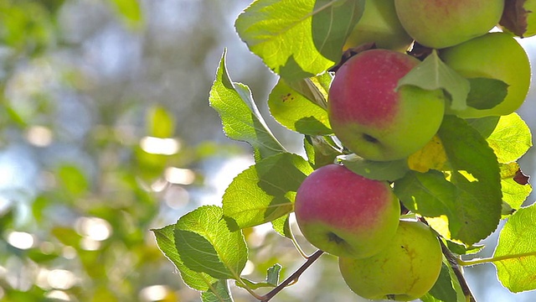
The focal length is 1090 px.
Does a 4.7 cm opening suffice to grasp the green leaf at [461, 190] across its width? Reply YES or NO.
NO
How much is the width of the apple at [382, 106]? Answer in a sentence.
The span of the apple at [382, 106] from edge to edge is 6.8 cm.
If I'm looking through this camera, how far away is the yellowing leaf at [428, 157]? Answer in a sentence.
The picture puts the yellowing leaf at [428, 157] at a depth of 67.4 cm.
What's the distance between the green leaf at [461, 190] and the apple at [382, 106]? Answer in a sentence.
The real-world distance between the green leaf at [461, 190] and the apple at [382, 106] is approximately 7.1 cm.
